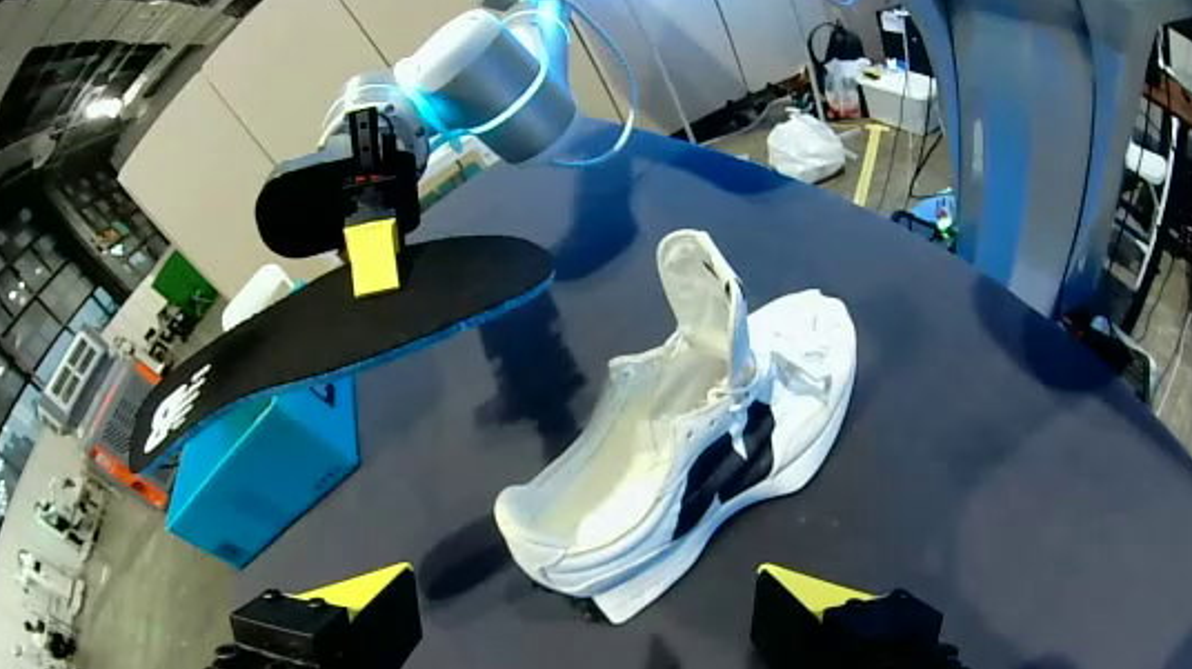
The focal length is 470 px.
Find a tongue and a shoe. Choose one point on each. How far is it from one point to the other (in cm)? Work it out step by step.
Tongue: pixel (697, 278), depth ≈ 24.8 cm
Shoe: pixel (712, 423), depth ≈ 24.5 cm
Offset in the image plane ≈ 7.9 cm
Depth offset = 24.8 − 24.5 = 0.3 cm
Distance = √(offset in the image plane² + depth offset²) = √(7.9² + 0.3²) = 7.9 cm
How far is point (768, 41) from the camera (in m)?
1.932
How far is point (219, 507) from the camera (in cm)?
45.8
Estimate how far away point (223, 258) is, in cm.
200.4
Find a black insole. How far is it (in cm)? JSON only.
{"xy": [316, 334], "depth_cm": 17.6}
